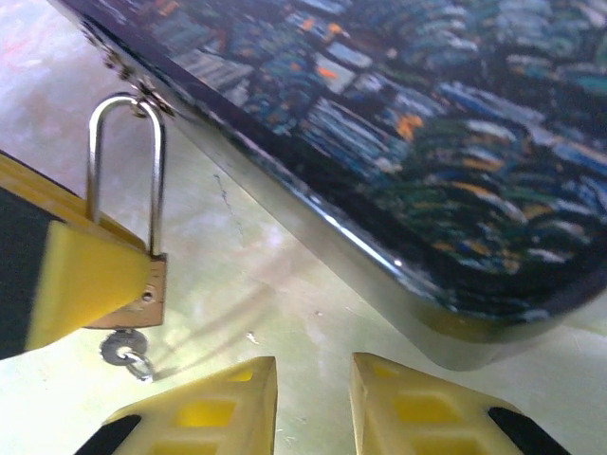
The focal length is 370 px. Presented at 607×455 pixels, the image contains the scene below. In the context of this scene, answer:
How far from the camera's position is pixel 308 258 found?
0.142 meters

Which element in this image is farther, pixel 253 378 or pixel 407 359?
pixel 407 359

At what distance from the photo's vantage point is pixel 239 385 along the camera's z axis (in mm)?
75

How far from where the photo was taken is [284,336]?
131 mm

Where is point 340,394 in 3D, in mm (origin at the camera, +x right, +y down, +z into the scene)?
(11, 53, 117)

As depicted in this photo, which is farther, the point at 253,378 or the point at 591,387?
the point at 591,387

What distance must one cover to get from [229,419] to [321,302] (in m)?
0.068

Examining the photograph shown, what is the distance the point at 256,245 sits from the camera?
0.498 feet

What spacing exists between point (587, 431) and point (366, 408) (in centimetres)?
7.0

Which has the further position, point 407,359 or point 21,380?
point 21,380

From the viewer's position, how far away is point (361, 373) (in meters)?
0.078

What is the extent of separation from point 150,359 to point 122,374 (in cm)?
1.3

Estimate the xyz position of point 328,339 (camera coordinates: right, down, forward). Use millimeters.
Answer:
(8, 38, 126)

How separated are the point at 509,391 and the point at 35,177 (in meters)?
0.165

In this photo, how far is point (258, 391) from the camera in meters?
0.072

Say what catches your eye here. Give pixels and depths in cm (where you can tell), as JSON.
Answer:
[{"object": "box", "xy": [427, 124]}, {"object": "small grey key", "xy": [121, 348], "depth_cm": 14.0}, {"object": "padlock", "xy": [148, 293], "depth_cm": 13.1}]

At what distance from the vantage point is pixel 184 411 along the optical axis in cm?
7.0

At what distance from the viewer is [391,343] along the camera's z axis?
119 mm
